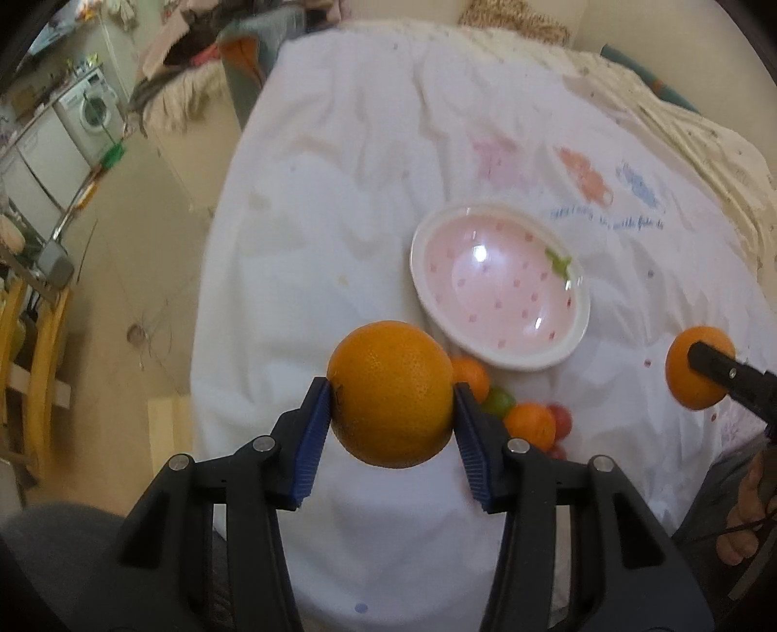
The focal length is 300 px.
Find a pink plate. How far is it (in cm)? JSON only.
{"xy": [486, 277], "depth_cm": 30.1}
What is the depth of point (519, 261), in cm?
31.4
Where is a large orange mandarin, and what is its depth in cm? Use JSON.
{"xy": [389, 374], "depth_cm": 10.3}
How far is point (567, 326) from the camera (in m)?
0.27
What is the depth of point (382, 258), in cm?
28.1
